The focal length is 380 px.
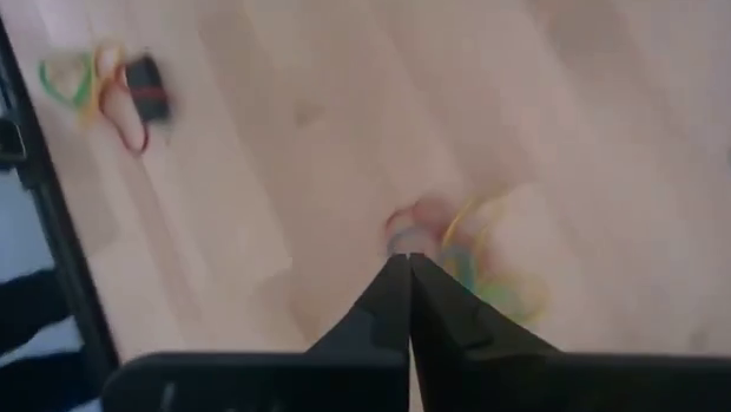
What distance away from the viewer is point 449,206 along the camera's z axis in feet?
0.90

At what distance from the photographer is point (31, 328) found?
35.0 cm

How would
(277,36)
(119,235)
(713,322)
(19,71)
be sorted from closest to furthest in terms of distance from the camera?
(713,322)
(277,36)
(119,235)
(19,71)

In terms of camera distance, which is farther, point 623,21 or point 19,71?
point 19,71

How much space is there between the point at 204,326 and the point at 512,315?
24.1 centimetres

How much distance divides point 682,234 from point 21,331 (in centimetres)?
53.9

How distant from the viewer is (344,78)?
0.968 ft

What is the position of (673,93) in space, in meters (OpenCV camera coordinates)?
(0.200, -0.072, 0.244)

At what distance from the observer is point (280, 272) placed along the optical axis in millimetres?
302

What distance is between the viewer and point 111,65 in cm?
34.6

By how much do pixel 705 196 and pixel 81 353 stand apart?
49.9 centimetres

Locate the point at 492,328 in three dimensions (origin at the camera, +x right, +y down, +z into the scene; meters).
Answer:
(0.021, 0.020, 0.062)

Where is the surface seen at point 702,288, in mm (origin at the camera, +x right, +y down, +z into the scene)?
(211, 52, 237)

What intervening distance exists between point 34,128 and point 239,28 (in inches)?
9.07

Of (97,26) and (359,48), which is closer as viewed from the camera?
(359,48)

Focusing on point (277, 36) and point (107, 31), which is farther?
point (107, 31)

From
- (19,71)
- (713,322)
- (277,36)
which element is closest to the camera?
(713,322)

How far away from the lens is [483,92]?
27.1 centimetres

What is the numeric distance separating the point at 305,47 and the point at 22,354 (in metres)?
0.38

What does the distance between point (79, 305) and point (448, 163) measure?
1.144 ft

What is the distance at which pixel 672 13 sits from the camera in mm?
245

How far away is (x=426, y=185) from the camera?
0.912 ft

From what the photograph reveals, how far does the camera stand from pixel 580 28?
10.14 inches
